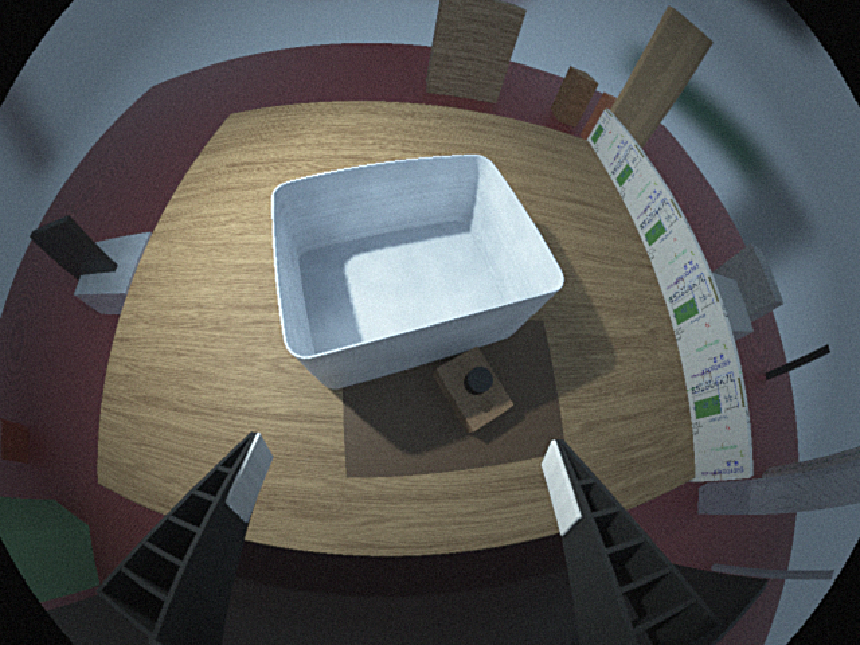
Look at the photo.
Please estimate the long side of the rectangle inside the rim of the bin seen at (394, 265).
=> about 33cm
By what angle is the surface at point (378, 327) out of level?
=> about 0 deg
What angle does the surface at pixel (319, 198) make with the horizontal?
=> about 90 deg
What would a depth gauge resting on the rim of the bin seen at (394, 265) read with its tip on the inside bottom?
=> about 17cm
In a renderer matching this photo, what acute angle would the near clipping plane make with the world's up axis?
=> about 66 deg
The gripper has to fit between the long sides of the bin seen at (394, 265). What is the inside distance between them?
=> about 26cm
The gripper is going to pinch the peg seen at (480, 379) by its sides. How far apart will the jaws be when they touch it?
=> about 4cm
